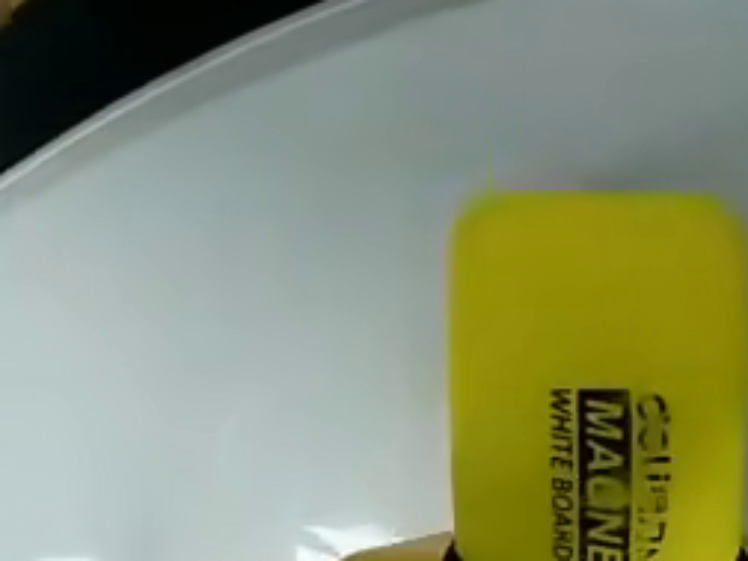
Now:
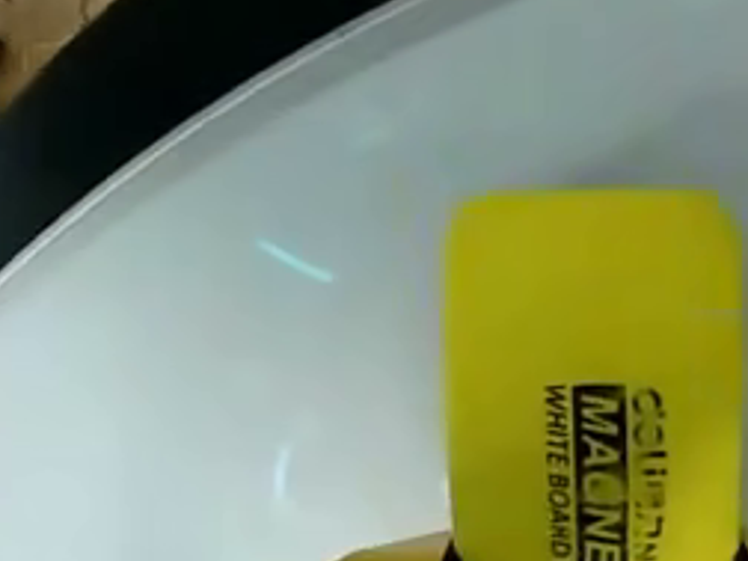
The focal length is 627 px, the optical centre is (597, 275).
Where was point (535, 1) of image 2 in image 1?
[340, 60]
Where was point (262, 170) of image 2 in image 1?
[115, 190]
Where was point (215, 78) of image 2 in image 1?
[93, 94]
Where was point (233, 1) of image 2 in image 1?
[117, 19]
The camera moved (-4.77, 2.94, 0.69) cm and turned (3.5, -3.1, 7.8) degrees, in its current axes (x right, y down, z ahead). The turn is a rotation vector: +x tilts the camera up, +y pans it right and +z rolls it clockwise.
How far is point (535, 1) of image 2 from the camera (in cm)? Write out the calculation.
In image 1: (340, 60)
Lens distortion: too large to triangulate
Depth ≈ 14.0 cm
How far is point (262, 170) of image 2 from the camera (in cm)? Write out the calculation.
In image 1: (115, 190)
Lens distortion: too large to triangulate
Depth ≈ 14.2 cm
